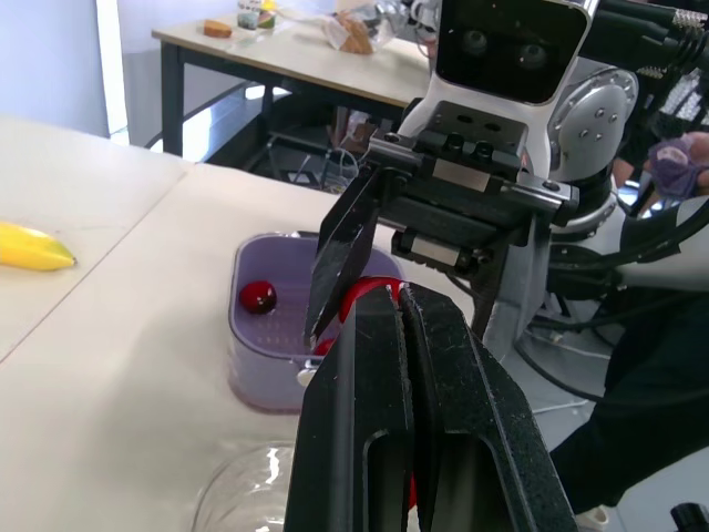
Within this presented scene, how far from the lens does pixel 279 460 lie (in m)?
0.298

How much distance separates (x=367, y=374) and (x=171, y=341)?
0.334 meters

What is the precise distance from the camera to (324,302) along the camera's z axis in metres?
0.137

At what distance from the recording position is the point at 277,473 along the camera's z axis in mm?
289

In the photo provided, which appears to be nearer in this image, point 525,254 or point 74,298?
point 525,254

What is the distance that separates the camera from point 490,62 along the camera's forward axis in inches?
5.35

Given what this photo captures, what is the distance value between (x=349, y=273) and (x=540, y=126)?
8.5 centimetres

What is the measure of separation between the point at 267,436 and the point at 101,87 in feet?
3.703

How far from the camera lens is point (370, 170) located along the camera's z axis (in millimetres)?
153

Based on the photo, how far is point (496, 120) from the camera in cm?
14.9

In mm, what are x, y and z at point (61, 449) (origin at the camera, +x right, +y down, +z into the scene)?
(-185, 116, 271)

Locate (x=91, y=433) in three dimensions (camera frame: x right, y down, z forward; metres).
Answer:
(-0.174, 0.111, 0.283)

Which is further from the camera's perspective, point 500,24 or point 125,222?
point 125,222

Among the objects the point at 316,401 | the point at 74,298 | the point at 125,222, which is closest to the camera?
the point at 316,401

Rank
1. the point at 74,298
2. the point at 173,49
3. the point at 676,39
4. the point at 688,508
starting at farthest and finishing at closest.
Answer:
the point at 173,49 → the point at 74,298 → the point at 688,508 → the point at 676,39

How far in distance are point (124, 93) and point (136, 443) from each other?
44.04 inches

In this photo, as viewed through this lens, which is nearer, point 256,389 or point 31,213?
point 256,389

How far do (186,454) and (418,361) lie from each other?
27.3 centimetres

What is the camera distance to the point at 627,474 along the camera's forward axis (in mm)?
746

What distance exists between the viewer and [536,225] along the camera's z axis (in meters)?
0.144

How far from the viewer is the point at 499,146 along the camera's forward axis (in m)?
0.142

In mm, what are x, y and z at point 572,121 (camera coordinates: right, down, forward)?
(108, -72, 215)

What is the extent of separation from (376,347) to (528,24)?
107mm
